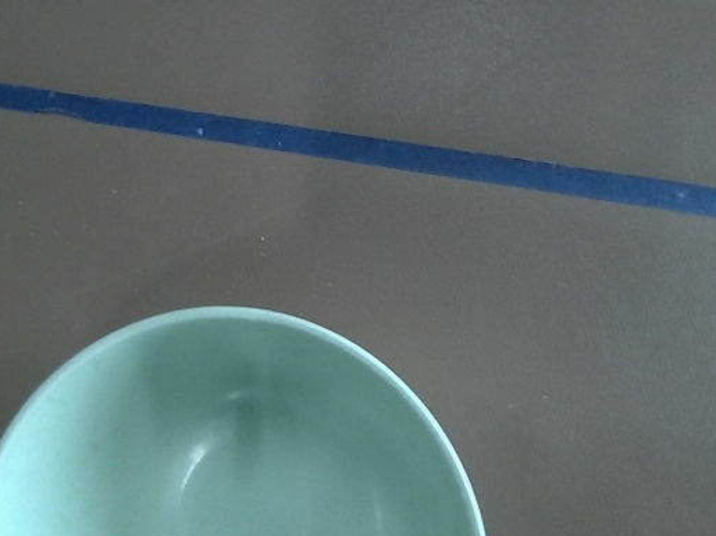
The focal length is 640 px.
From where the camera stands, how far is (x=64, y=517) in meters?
0.18

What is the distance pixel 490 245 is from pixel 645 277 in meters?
0.05

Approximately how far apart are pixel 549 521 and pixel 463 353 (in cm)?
6.0

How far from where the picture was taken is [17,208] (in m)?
0.23

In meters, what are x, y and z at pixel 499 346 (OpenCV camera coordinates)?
(0.047, 0.026, 0.217)

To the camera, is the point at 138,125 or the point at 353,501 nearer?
the point at 353,501

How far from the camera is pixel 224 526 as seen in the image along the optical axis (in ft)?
0.67

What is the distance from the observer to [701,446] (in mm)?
210

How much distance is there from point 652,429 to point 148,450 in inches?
6.33

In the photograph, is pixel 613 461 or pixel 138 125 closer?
pixel 613 461

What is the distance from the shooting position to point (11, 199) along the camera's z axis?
234 mm

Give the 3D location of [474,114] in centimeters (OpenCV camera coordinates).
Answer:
(4.1, -5.4, 22.8)

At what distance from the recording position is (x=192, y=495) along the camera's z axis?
0.20 m

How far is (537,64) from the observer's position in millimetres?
229

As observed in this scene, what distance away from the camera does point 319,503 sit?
0.20 metres

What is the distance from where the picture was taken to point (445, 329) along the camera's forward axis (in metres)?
0.22

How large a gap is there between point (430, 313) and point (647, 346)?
0.07m

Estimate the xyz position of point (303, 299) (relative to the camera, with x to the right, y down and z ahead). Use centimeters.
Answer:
(-1.9, 1.1, 22.3)

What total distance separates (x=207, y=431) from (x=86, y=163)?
0.11m

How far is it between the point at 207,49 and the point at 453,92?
92mm
